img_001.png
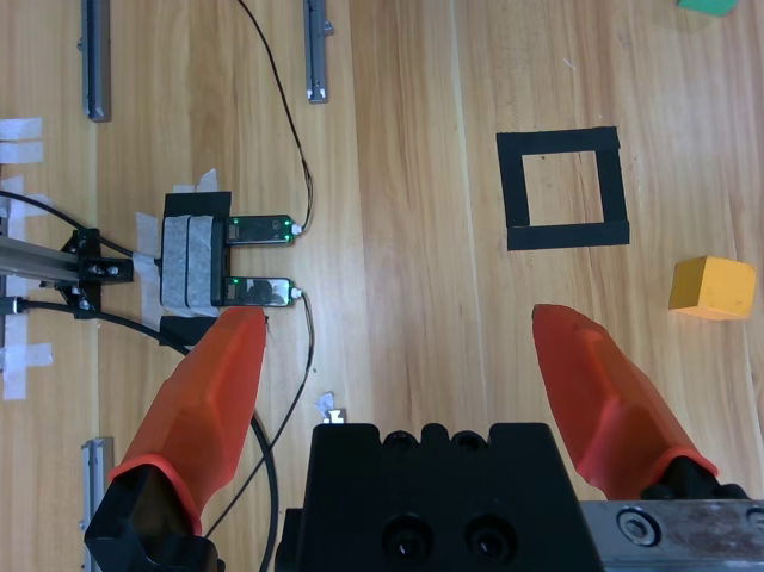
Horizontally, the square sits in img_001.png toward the right.
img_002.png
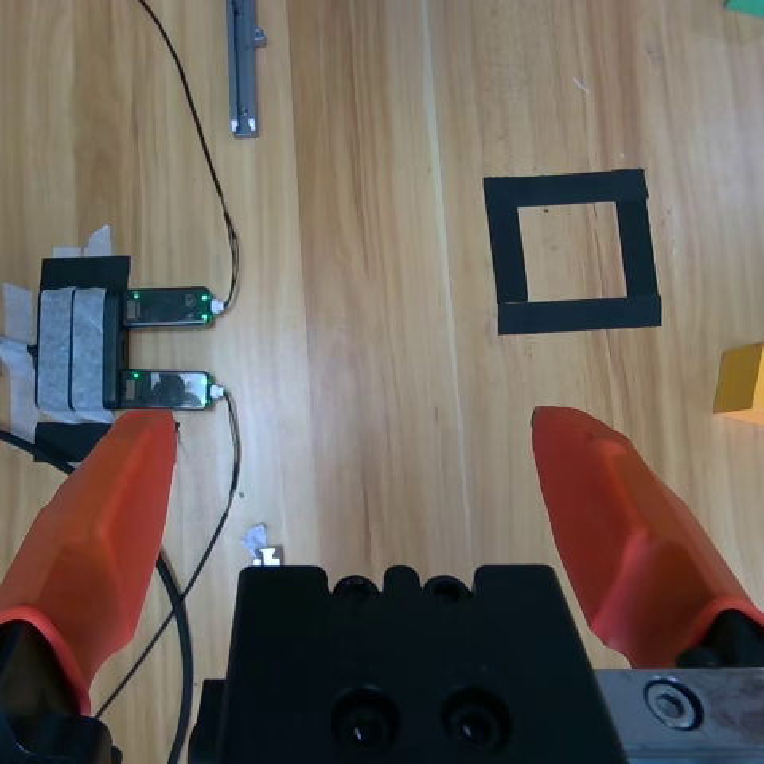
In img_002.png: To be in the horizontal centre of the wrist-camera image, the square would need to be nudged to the left.
